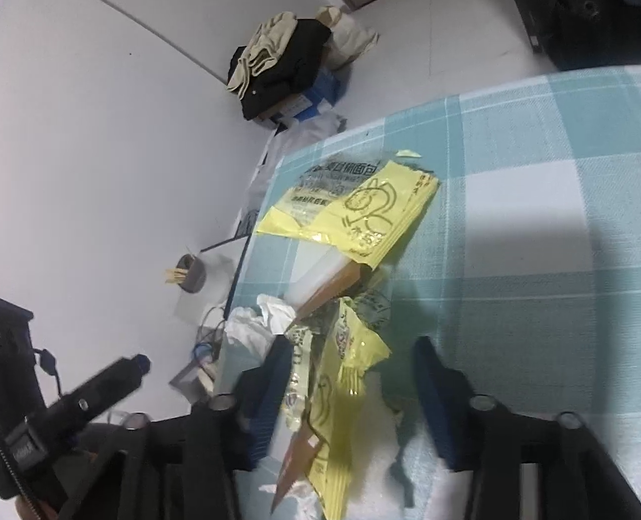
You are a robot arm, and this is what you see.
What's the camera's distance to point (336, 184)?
About 22.4 cm
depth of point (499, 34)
About 72.3 cm
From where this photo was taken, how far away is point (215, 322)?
About 91.1 cm
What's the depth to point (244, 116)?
About 112.2 cm
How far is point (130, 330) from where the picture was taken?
About 82.3 cm
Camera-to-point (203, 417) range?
About 7.0 cm
